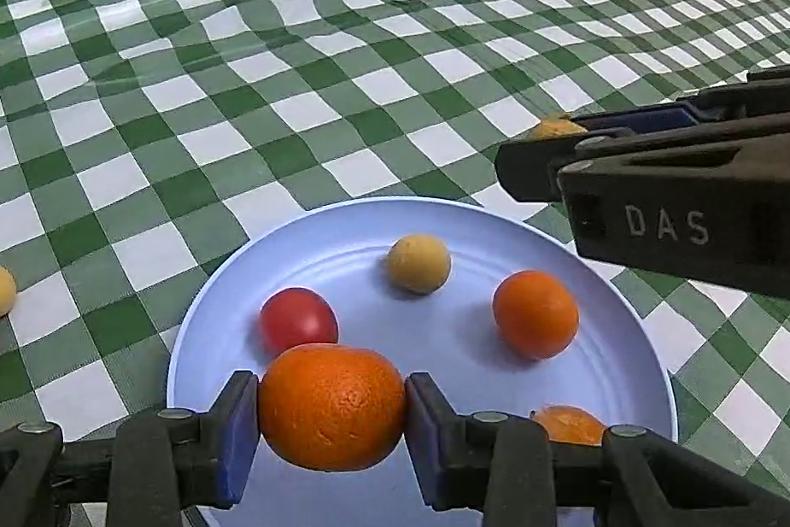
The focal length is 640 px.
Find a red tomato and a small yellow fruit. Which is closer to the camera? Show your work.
Red tomato: pixel (299, 319), depth ≈ 24.6 cm
Small yellow fruit: pixel (419, 263), depth ≈ 27.8 cm
Depths: 24.6 < 27.8
Closer: red tomato
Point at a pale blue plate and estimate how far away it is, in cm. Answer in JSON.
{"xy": [216, 295], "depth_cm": 25.5}
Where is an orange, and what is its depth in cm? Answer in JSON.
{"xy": [334, 406], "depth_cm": 13.1}
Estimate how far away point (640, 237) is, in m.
0.104
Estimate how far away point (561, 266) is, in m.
0.281
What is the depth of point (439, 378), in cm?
25.7
